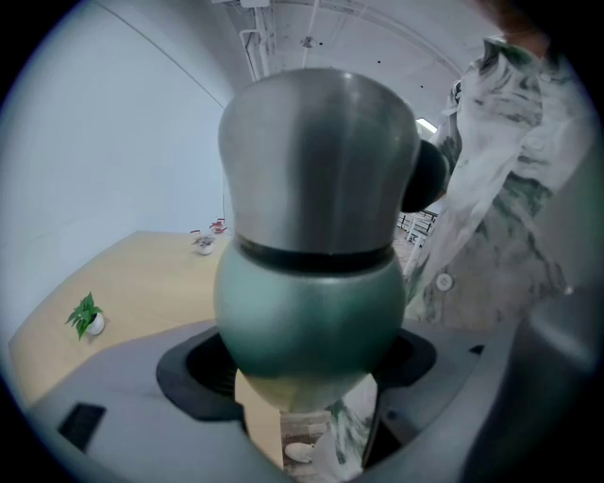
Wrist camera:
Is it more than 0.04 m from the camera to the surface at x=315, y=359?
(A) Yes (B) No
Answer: (A)
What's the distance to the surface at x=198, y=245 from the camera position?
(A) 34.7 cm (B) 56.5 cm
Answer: (B)
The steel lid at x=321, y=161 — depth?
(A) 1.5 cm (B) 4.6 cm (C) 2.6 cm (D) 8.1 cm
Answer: (D)
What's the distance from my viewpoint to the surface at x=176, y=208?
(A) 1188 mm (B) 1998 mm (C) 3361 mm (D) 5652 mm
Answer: (A)
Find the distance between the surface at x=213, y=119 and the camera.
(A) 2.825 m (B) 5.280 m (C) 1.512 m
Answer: (C)
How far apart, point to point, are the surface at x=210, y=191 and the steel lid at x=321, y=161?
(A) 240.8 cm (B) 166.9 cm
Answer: (A)
